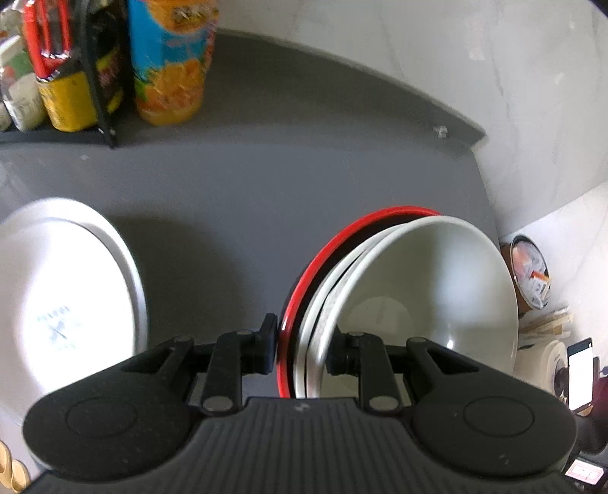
Query: Distance of the plate near (64, 303) from the lens (centimeters)?
Result: roughly 19.9 cm
Query: Between the plate near (64, 303) and the spot at (180, 68), how far is it (centimeters)?
Result: roughly 25.2 cm
Query: At what distance from the camera does the spot at (180, 68) appear (centimeters)?
Result: roughly 21.6 cm
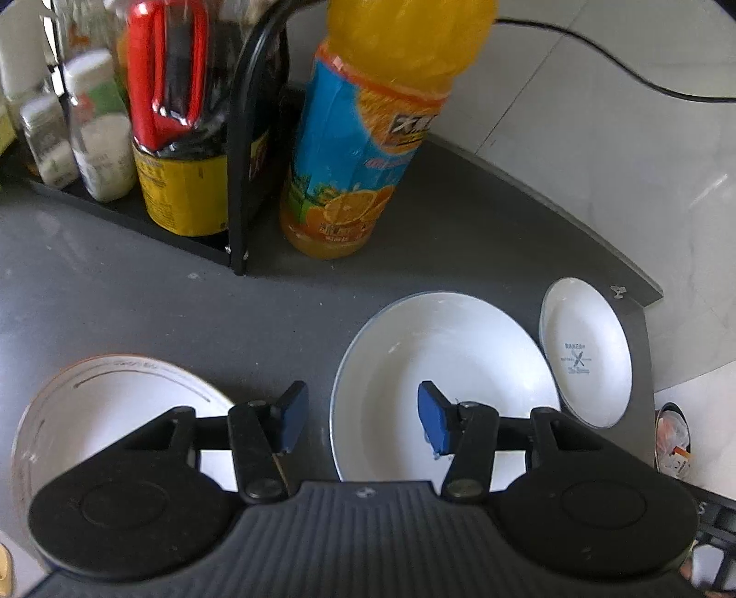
Query: Distance of the bowl near (115, 414) from the lens (centimeters)?
Result: roughly 18.6 cm
Query: Between the bowl near (115, 414) and the orange bottle near (359, 138), how far is it (centimeters)?
Result: roughly 24.0 cm
Query: At what distance from the camera does the orange bottle near (359, 138) appear (centimeters)?
Result: roughly 17.5 cm
